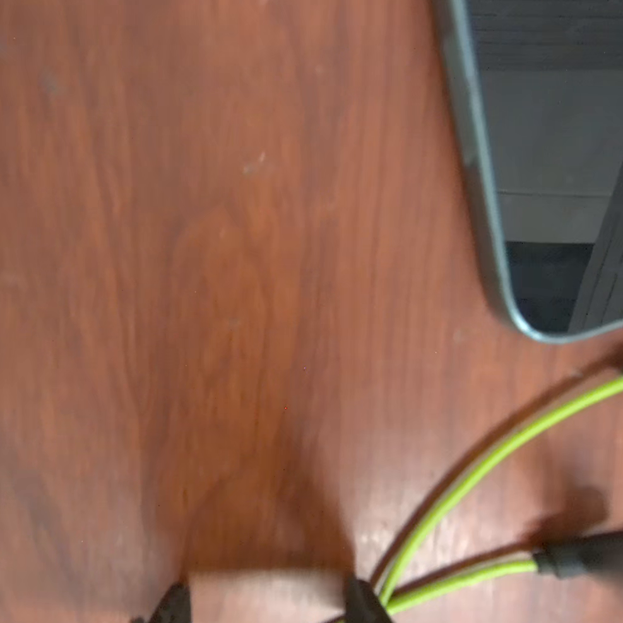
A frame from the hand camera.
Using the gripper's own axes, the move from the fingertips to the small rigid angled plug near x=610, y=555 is 77 millimetres to the right, 7 millimetres up and 4 millimetres forward.
